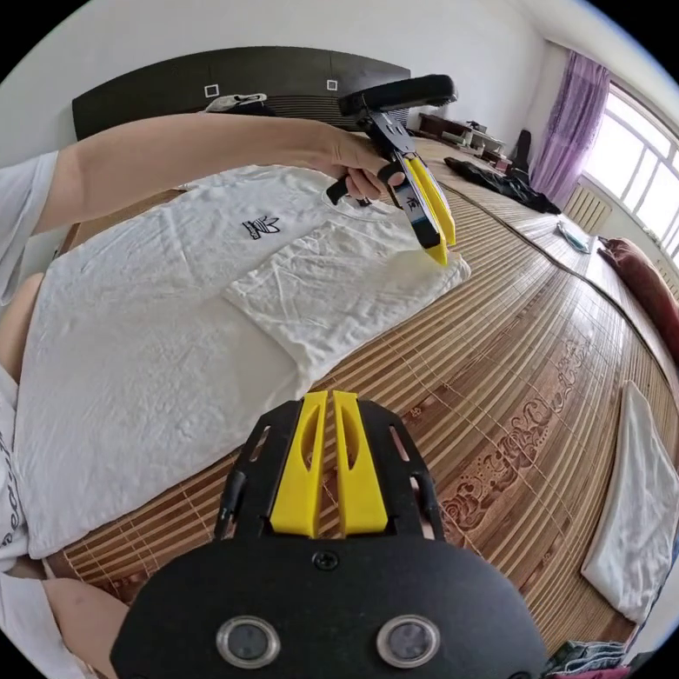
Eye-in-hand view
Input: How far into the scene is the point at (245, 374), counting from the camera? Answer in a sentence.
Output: The point at (245, 374) lies at roughly 10.9 inches from the camera.
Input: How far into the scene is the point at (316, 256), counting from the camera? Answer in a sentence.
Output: The point at (316, 256) lies at roughly 16.1 inches from the camera.
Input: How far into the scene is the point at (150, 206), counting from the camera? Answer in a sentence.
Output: The point at (150, 206) lies at roughly 21.8 inches from the camera.
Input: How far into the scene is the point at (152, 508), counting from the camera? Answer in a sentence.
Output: The point at (152, 508) lies at roughly 6.9 inches from the camera.
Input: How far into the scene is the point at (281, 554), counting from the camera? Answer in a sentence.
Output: The point at (281, 554) lies at roughly 1.6 inches from the camera.
